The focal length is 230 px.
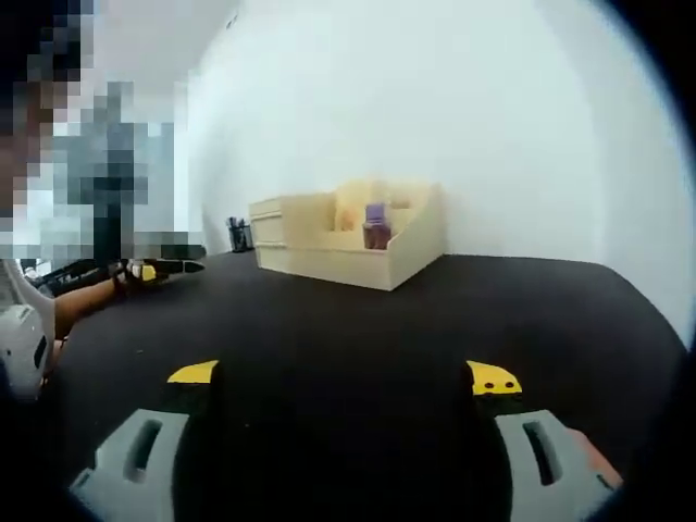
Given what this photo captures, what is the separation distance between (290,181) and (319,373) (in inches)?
25.17

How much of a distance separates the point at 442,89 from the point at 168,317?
0.635 meters

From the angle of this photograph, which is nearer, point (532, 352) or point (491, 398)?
point (491, 398)

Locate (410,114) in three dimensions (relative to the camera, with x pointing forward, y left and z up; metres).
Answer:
(0.406, -0.138, 0.309)

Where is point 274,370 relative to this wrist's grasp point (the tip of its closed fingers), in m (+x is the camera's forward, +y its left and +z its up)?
(0.028, 0.065, -0.028)

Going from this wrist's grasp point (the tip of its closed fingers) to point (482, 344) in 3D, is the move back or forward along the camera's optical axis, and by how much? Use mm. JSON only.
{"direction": "forward", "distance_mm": 24}

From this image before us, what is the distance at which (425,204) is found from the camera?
359mm

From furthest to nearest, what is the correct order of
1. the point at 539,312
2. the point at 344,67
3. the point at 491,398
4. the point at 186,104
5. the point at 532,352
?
the point at 186,104 > the point at 344,67 > the point at 539,312 > the point at 532,352 > the point at 491,398

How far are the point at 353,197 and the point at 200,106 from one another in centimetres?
154.3

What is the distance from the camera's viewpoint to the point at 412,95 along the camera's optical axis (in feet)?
1.270

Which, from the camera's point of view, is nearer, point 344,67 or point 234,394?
point 234,394

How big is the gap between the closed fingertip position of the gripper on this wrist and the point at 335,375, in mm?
36

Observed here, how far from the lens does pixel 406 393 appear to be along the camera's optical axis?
121 millimetres

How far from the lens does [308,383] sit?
14.1 centimetres

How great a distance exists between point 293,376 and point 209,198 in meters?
1.337

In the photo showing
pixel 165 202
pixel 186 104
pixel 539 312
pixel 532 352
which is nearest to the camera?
pixel 532 352

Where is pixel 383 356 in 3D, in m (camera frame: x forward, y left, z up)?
(0.163, -0.029, -0.073)

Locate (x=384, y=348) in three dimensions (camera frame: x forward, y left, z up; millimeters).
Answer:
(174, -31, -71)

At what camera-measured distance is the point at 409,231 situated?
318mm

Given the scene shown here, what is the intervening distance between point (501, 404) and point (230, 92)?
53.03 inches

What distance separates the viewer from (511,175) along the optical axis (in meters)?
0.322

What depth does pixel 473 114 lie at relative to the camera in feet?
1.079

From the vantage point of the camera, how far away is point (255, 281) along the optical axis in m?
0.409

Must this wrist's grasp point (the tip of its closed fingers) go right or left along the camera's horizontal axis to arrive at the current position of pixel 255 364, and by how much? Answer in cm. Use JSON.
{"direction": "left", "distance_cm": 8.4}

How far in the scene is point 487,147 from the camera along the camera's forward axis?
0.335 m

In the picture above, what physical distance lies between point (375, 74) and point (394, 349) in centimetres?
57.2

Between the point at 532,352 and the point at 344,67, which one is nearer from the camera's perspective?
the point at 532,352
